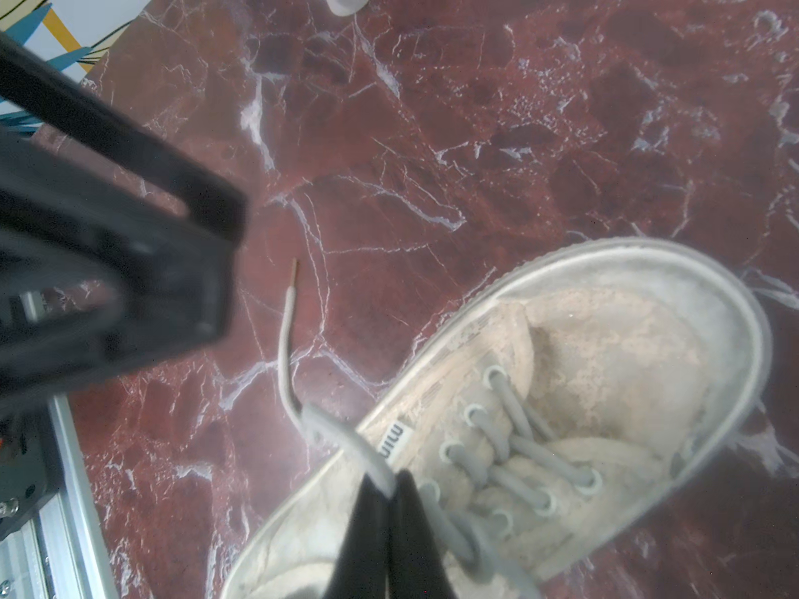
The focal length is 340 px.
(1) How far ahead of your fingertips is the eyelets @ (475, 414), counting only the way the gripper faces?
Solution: 3 centimetres
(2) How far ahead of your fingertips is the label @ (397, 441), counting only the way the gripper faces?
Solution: 3 centimetres
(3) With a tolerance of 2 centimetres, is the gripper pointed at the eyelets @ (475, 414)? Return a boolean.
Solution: false
